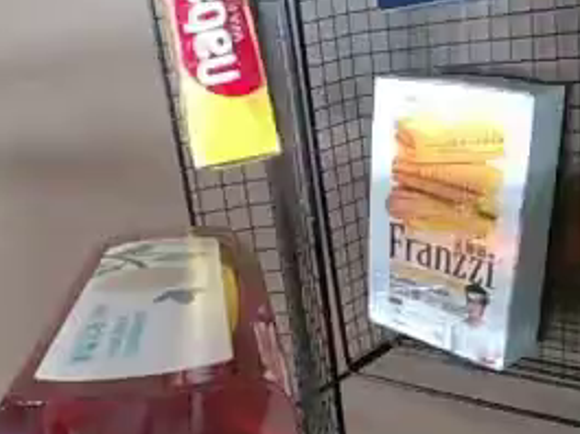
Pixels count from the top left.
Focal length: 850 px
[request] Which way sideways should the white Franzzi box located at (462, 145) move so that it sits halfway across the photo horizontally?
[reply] left
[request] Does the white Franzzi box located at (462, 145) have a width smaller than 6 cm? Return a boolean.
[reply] False
